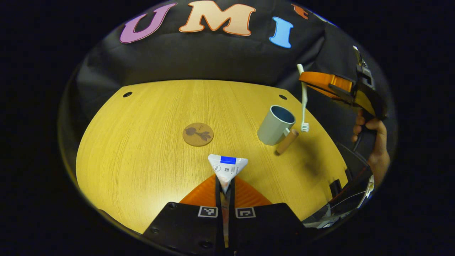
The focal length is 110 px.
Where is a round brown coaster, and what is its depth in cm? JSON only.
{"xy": [198, 132], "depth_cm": 30.0}
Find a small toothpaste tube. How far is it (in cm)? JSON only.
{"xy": [228, 166], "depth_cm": 13.5}
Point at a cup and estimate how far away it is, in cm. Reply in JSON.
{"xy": [278, 122], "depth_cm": 23.6}
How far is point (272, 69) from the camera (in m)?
0.567
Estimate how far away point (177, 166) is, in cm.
21.8
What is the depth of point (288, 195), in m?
0.194
